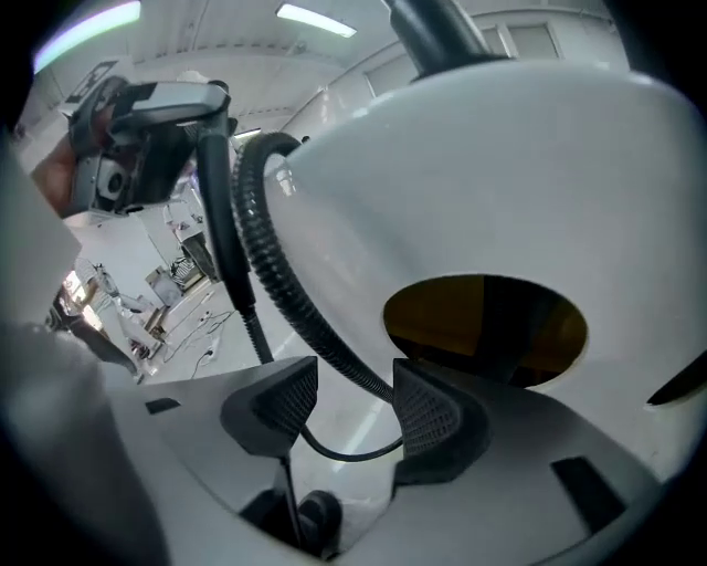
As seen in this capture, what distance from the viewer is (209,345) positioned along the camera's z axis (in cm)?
100.3

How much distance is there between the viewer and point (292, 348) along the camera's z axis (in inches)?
30.83

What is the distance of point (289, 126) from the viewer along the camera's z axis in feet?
11.570

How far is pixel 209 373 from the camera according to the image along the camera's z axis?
775 mm

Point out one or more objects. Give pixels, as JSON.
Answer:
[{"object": "hose", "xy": [270, 265]}]
